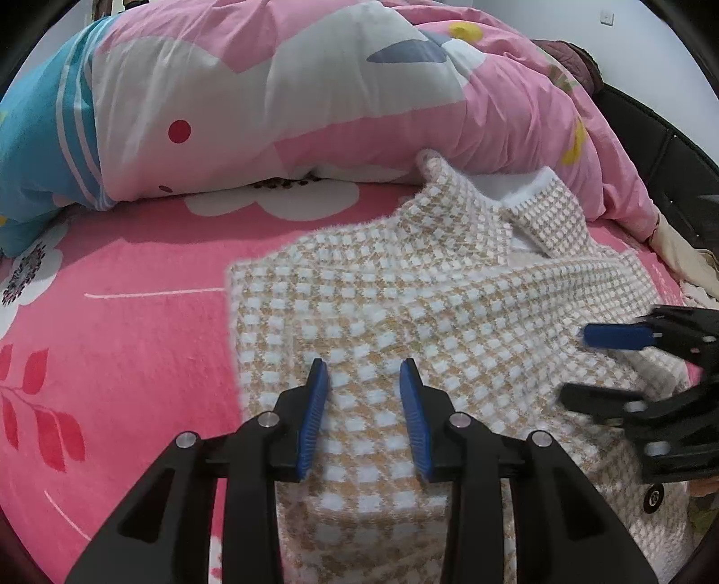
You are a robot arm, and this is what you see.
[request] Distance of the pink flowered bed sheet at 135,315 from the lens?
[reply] The pink flowered bed sheet at 135,315 sits about 162 millimetres away.
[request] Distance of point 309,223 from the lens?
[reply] Point 309,223 sits about 243 millimetres away.
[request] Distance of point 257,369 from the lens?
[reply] Point 257,369 sits about 126 millimetres away.
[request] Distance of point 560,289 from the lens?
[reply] Point 560,289 sits about 175 millimetres away.
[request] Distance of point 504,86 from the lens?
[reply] Point 504,86 sits about 204 millimetres away.
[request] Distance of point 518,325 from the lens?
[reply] Point 518,325 sits about 161 millimetres away.
